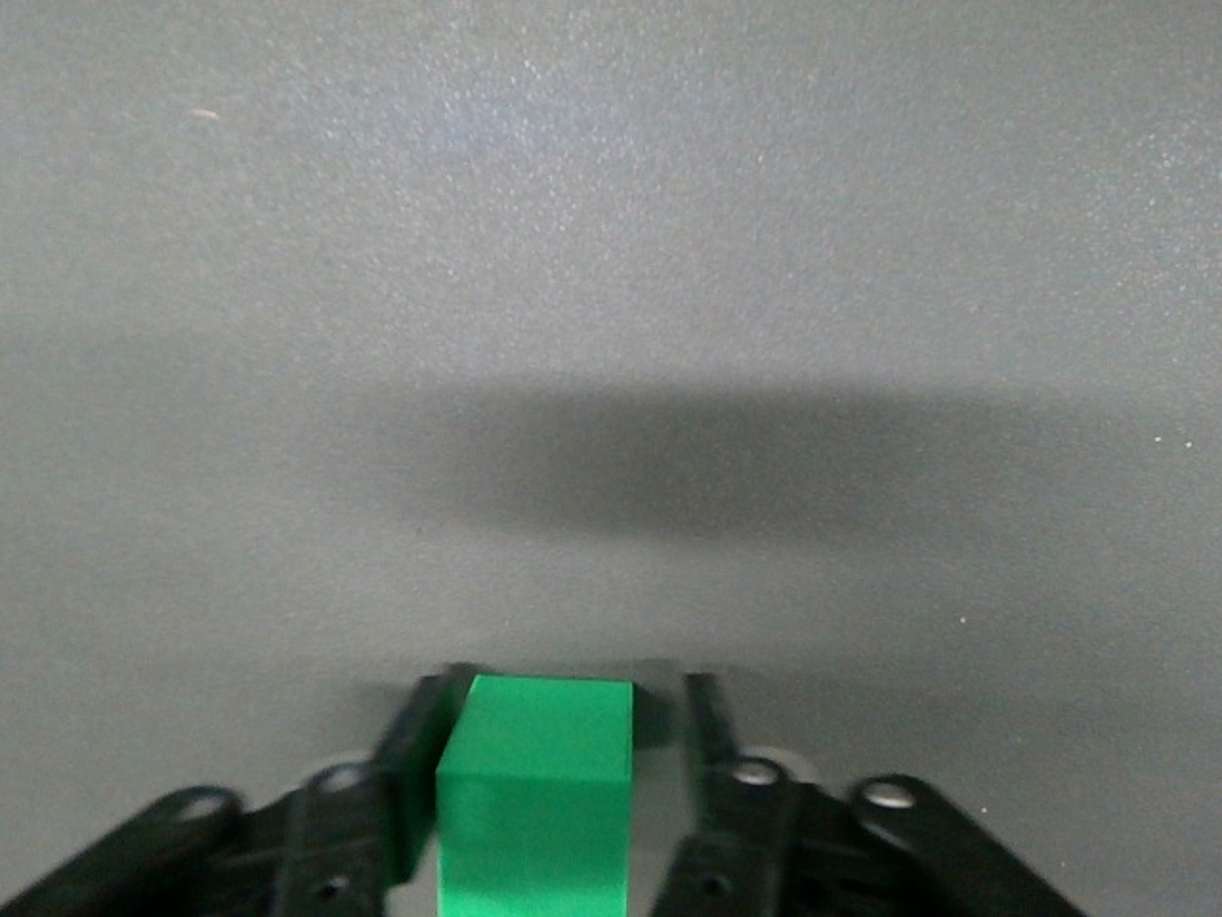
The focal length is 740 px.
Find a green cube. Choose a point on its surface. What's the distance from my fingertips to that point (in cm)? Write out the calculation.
Where the fingertips would meet: pixel (570, 746), depth ≈ 16.4 cm
Green cube: pixel (537, 763), depth ≈ 12.8 cm
Ahead = object depth - fingertip depth = 12.8 - 16.4 = -3.6 cm
Right of the fingertips ≈ -0.3 cm
Down from the fingertips ≈ -1.1 cm
Distance = √(ahead² + right² + down²) = √((-3.6)² + (-0.3)² + (-1.1)²) = 3.8 cm
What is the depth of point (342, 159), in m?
0.14
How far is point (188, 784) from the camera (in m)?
0.17
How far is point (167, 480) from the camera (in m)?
0.15
